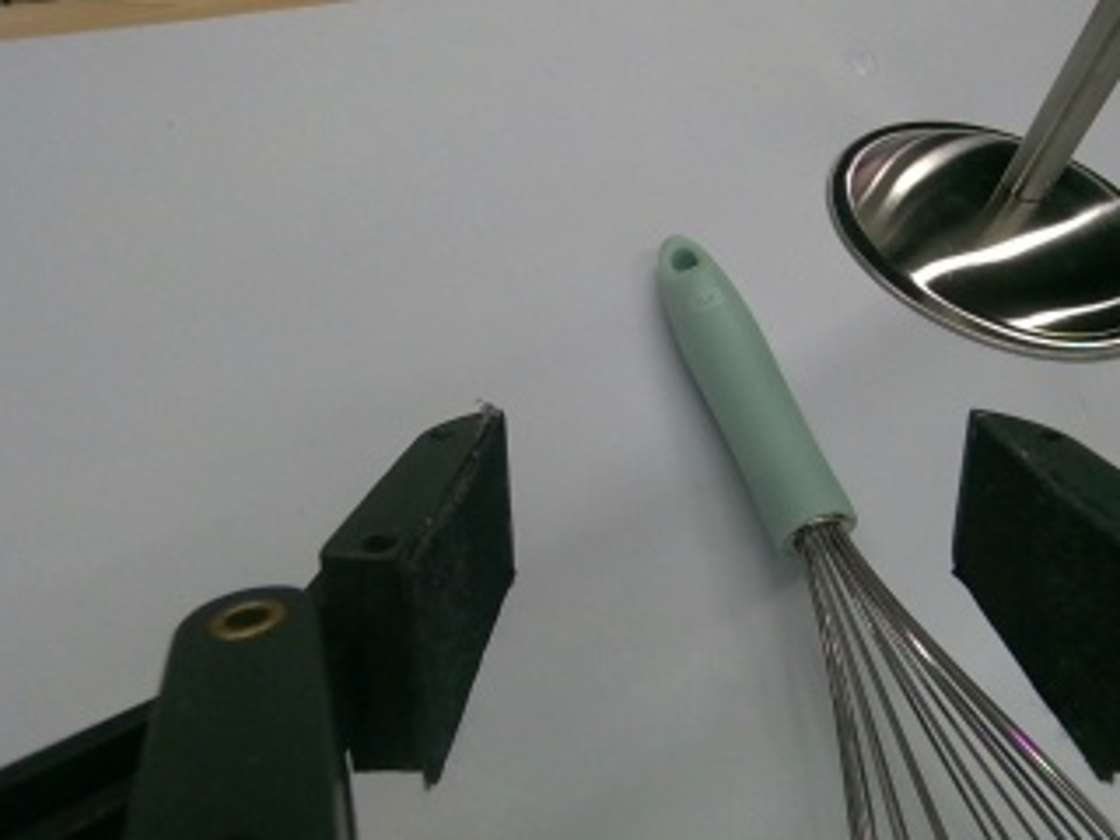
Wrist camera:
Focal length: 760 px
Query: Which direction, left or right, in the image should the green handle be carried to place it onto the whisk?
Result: right
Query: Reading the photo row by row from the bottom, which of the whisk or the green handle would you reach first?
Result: the whisk
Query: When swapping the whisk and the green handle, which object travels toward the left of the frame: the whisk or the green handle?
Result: the whisk
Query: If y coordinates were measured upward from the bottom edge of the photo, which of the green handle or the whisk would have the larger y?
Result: the green handle
